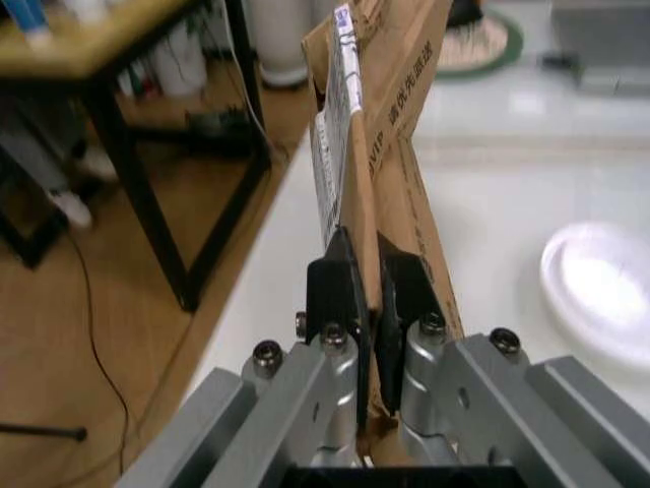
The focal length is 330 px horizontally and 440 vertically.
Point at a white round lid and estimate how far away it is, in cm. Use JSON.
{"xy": [594, 268], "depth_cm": 23.8}
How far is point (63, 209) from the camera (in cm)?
152.0
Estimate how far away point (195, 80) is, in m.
2.309
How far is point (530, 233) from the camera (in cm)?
26.7
